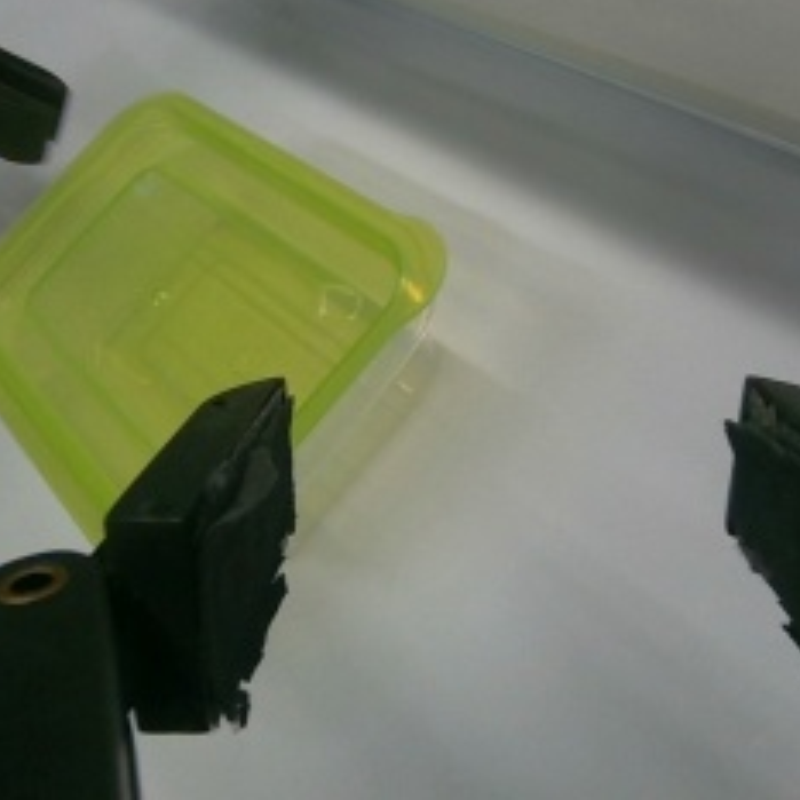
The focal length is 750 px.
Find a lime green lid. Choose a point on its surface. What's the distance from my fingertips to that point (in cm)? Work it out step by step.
Where the fingertips would meet: pixel (507, 445), depth ≈ 11.2 cm
Lime green lid: pixel (200, 272), depth ≈ 27.2 cm
Ahead = object depth − fingertip depth = 27.2 − 11.2 = 16.0 cm
Right of the fingertips ≈ -9.9 cm
Down from the fingertips ≈ -5.1 cm
Distance = √(ahead² + right² + down²) = √(16.0² + (-9.9)² + (-5.1)²) = 19.5 cm
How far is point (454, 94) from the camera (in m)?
0.273
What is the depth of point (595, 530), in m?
0.193
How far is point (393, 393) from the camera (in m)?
0.231
